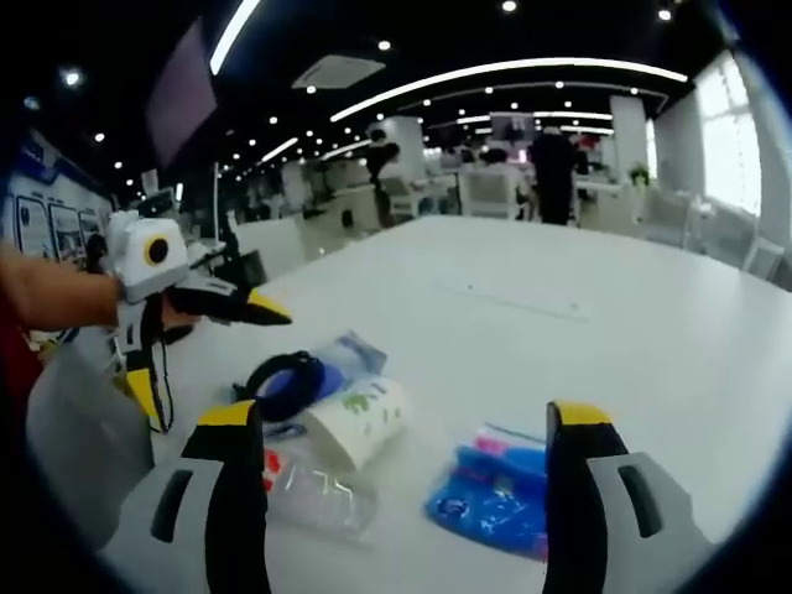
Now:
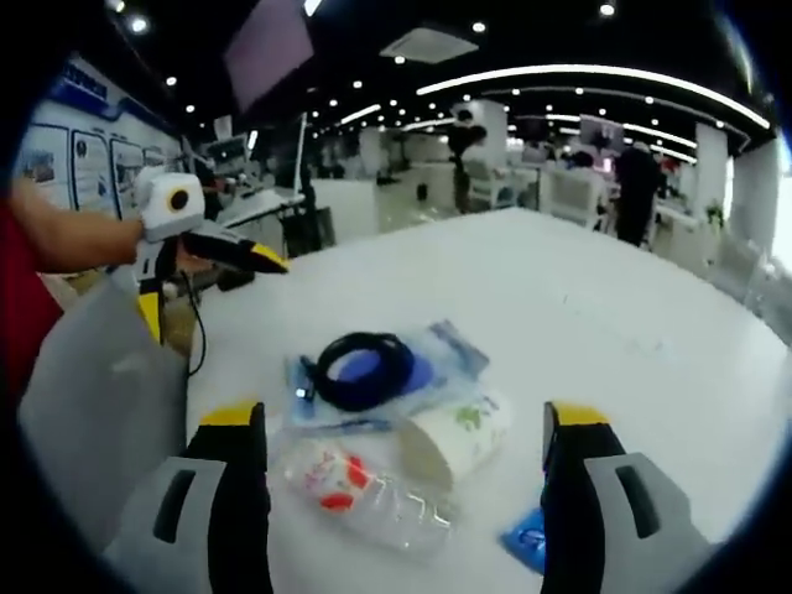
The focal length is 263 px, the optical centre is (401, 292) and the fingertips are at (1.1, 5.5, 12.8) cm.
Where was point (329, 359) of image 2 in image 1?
[258, 382]
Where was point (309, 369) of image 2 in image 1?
[240, 392]
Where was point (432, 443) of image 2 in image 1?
[327, 430]
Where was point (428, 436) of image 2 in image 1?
[324, 425]
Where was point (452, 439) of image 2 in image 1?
[343, 424]
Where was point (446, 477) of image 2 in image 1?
[345, 457]
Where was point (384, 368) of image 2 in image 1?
[298, 380]
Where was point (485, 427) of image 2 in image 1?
[374, 408]
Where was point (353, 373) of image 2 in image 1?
[275, 388]
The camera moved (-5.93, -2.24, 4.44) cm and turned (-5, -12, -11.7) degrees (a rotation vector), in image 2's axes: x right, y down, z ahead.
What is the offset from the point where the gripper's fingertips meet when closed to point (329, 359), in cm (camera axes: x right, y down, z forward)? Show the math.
In image 1: (258, 382)
Lens distortion: too large to triangulate
Estimated depth ~ 29.9 cm
Right of the camera ~ -8.6 cm
Down from the camera ~ 8.0 cm
Offset = (right, down, depth) - fingertips = (-8.6, 8.0, 29.9) - (1.1, 5.5, 12.8) = (-9.7, 2.5, 17.1) cm
Is that point where the fingertips would close? no
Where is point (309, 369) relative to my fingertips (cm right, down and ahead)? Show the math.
In image 1: (240, 392)
Lens distortion: too large to triangulate
Estimated depth ~ 27.4 cm
Right of the camera ~ -10.3 cm
Down from the camera ~ 8.7 cm
Offset = (right, down, depth) - fingertips = (-10.3, 8.7, 27.4) - (1.1, 5.5, 12.8) = (-11.4, 3.2, 14.6) cm
Is that point where the fingertips would close? no
